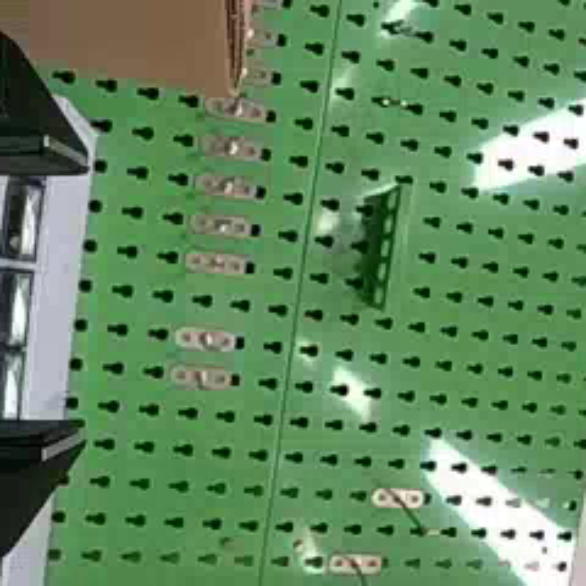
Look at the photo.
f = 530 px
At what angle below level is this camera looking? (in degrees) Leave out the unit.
79
